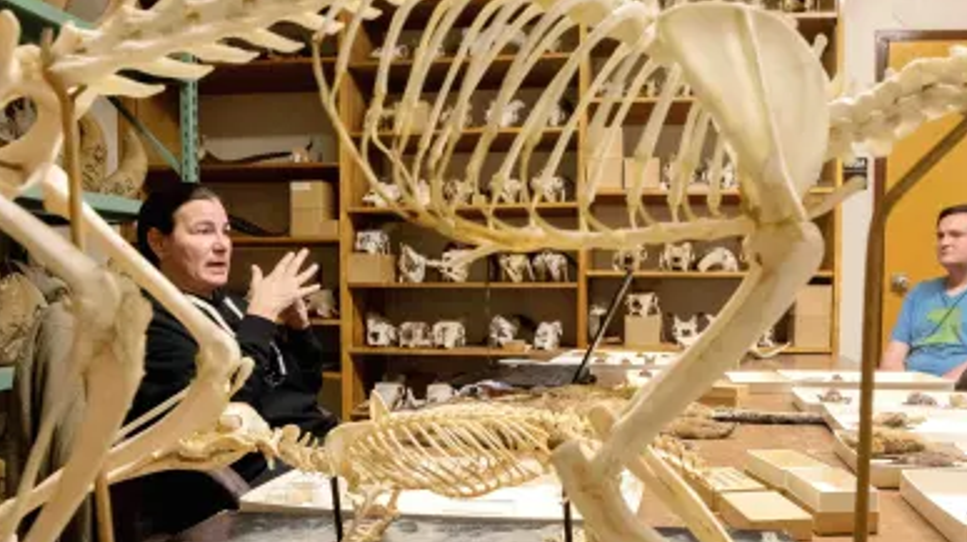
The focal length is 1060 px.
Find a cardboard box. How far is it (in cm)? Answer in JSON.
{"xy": [768, 513], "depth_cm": 145.1}
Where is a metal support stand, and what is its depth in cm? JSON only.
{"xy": [868, 385], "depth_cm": 86.6}
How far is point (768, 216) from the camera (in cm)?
85.3
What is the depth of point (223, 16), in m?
0.911
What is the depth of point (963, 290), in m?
2.935
